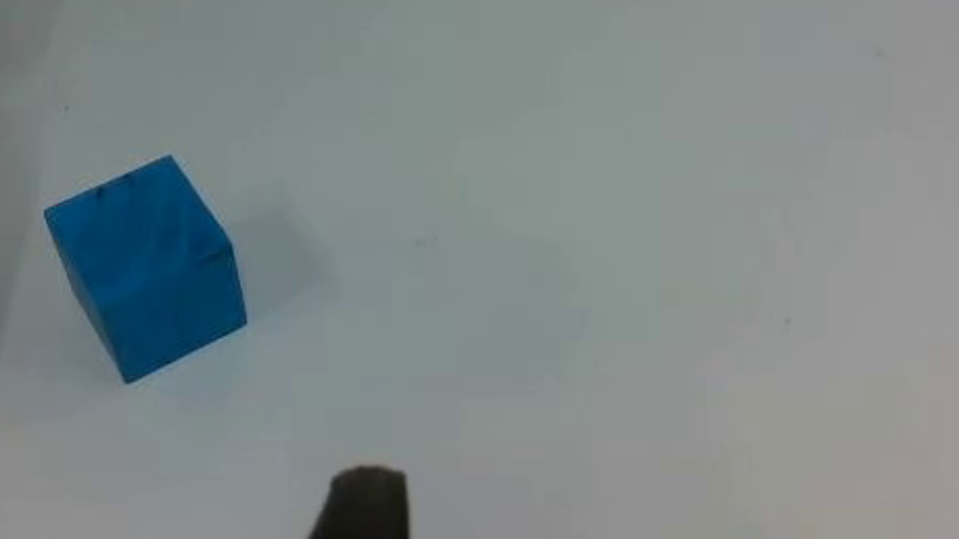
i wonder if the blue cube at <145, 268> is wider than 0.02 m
Yep.

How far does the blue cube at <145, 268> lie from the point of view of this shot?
The blue cube at <145, 268> sits about 0.423 m away.

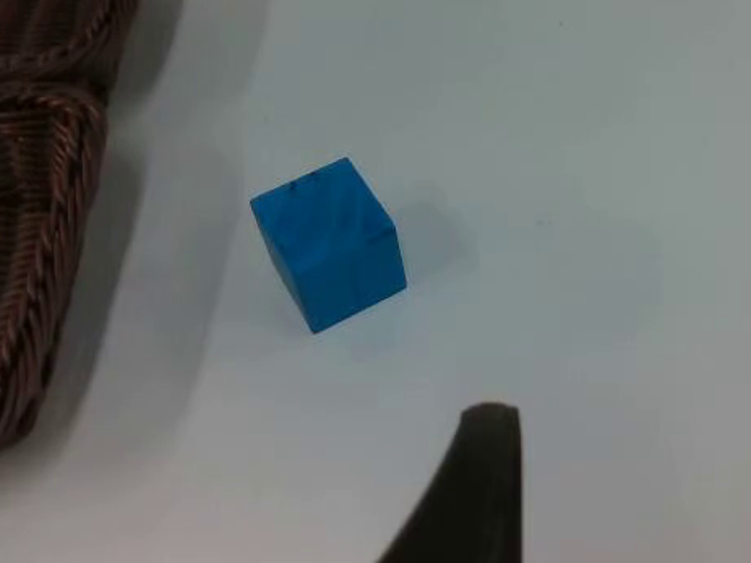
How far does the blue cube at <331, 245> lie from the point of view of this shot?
The blue cube at <331, 245> sits about 0.423 m away.

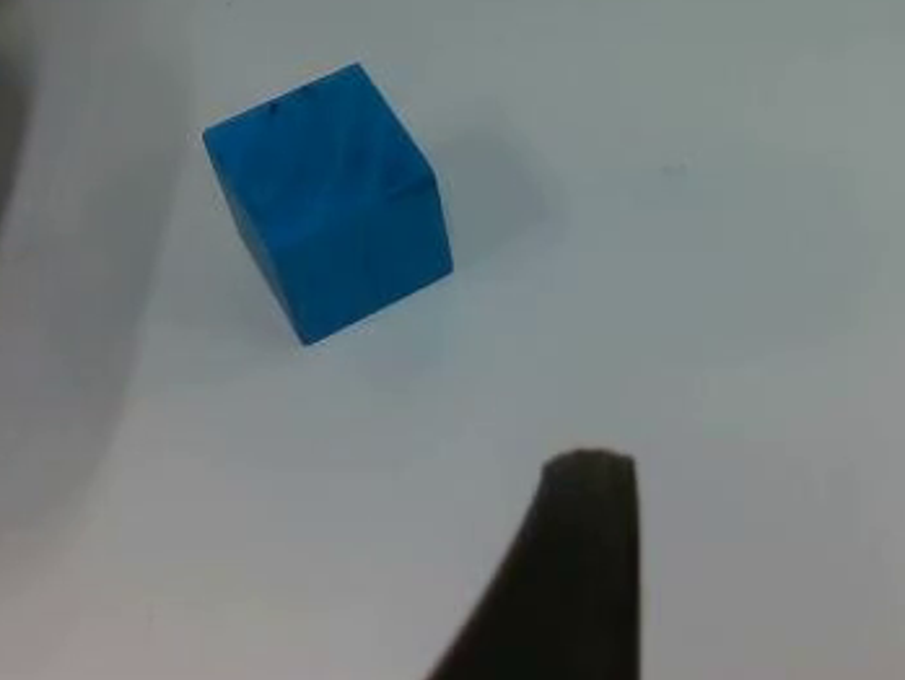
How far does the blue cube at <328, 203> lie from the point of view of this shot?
The blue cube at <328, 203> sits about 0.424 m away.

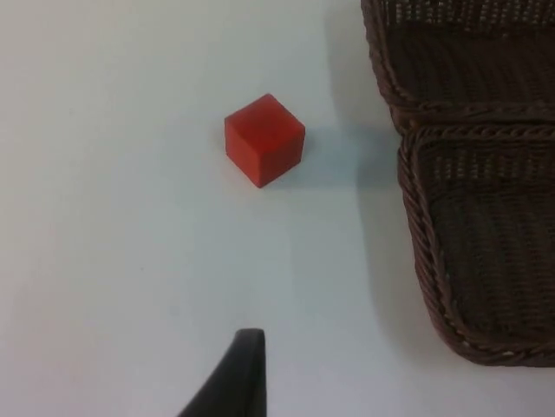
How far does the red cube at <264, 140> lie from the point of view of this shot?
The red cube at <264, 140> sits about 0.429 m away.

